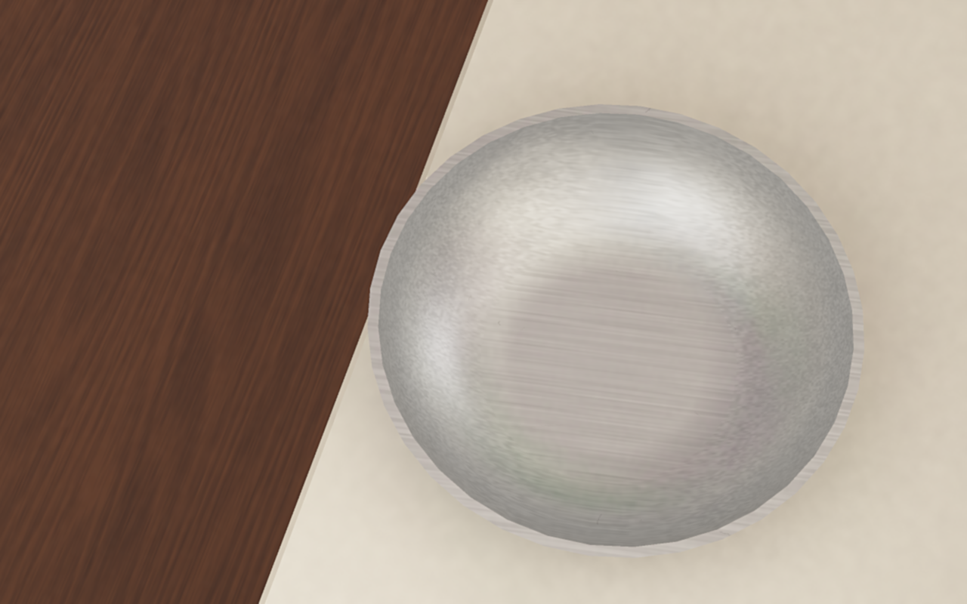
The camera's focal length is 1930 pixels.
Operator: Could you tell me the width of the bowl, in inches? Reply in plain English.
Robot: The estimated width of the bowl is 5.5 inches.
